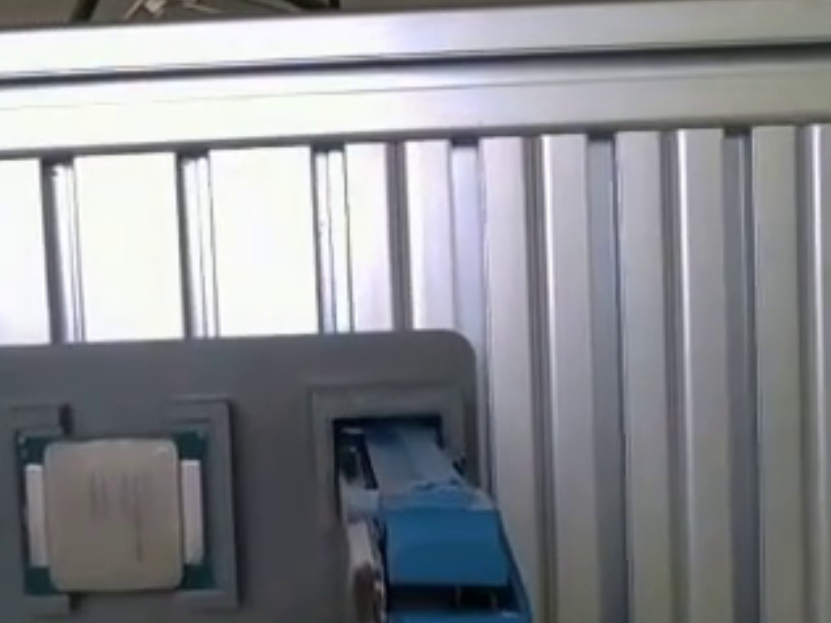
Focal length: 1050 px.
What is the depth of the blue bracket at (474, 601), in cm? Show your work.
Actual size ≈ 2.1 cm
Endpoints: (388, 614), (523, 595)
Size in pixels = √((523 - 388)² + (614 - 595)²) = 136 px
Distance = focal length × actual size / size in pixels = 1050 × 2.1 / 136 = 16.2 cm
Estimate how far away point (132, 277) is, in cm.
30.5
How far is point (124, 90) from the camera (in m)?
0.303
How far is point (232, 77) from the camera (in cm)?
30.4
